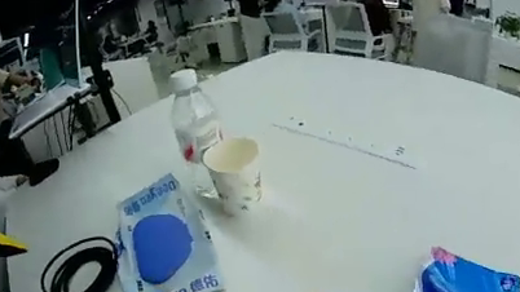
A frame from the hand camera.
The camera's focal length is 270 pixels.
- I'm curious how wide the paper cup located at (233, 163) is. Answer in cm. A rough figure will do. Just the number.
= 5
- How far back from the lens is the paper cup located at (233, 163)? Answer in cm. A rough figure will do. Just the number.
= 32
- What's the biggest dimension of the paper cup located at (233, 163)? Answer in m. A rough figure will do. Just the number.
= 0.09
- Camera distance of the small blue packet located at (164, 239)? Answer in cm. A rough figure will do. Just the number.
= 32
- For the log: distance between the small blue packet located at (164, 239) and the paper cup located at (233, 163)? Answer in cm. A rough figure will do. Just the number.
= 13
